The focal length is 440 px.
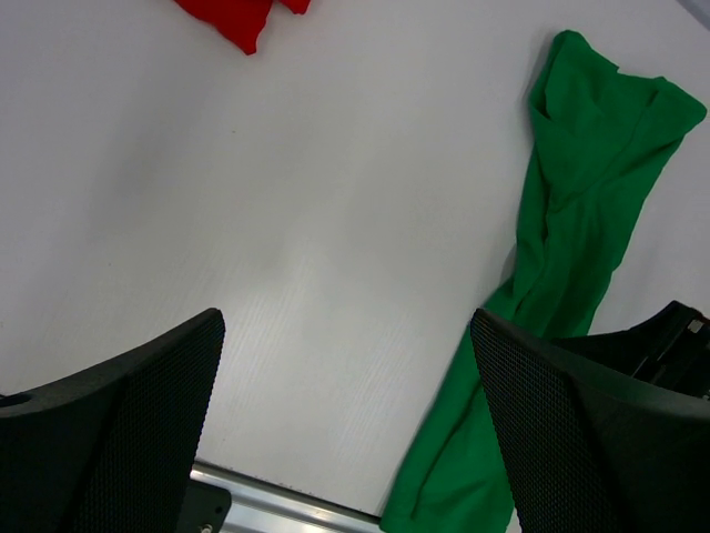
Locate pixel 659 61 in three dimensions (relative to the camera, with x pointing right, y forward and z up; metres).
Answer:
(0.369, 0.523, 0.252)

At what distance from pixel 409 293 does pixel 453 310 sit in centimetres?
5.4

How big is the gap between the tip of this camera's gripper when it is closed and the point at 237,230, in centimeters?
28.0

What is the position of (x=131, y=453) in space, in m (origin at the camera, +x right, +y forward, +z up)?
(-0.045, 0.087, -0.037)

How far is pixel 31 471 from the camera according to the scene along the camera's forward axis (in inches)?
2.37

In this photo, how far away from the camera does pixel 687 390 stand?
0.333 metres

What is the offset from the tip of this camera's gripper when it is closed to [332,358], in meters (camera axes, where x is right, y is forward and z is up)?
(-0.020, 0.287, -0.071)

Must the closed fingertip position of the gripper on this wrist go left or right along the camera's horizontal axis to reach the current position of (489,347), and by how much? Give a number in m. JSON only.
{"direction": "right", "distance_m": 0.044}

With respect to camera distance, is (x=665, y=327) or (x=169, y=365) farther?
(x=665, y=327)

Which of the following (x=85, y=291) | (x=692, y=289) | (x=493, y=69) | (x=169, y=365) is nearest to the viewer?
(x=169, y=365)

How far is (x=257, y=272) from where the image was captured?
1.346 feet

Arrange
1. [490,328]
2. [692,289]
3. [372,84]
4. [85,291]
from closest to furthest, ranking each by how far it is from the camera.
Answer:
[490,328] → [85,291] → [372,84] → [692,289]

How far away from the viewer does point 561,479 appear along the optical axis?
0.291 ft

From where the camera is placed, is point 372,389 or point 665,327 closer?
point 665,327

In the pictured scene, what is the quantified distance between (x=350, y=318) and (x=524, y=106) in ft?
0.984

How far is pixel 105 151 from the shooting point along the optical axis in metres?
0.368

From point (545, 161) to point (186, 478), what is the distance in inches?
18.42

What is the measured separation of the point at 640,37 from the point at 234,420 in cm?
62.8

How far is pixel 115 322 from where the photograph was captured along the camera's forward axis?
380 mm

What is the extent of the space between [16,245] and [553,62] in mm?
538

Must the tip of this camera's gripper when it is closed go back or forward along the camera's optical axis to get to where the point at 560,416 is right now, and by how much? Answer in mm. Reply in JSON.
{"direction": "back", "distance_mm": 60}

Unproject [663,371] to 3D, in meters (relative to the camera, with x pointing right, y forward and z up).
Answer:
(0.243, 0.340, -0.081)

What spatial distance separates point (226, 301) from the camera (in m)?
0.405

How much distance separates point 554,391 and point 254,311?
349 mm

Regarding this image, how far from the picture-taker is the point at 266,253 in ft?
1.350

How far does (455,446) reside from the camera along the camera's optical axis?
0.472 metres
